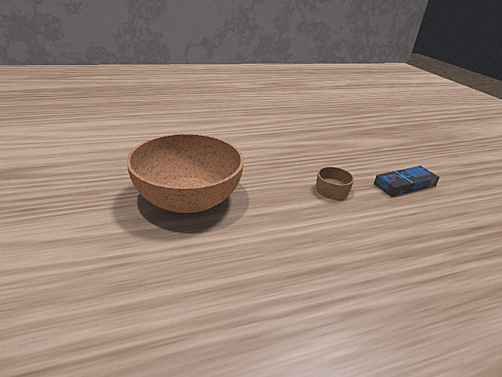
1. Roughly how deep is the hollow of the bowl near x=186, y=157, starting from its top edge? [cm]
about 4.1 centimeters
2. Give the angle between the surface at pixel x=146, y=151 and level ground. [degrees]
about 83 deg
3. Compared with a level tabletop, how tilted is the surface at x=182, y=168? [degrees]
about 45 deg
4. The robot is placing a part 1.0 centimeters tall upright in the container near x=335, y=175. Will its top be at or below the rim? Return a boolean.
true
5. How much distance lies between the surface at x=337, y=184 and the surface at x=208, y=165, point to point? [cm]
about 13.7 centimeters
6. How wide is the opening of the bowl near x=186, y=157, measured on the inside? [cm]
about 10.2 centimeters
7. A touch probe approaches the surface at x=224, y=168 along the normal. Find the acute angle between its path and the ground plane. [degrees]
about 33 deg
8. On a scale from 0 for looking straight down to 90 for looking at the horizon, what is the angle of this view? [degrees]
about 57 deg
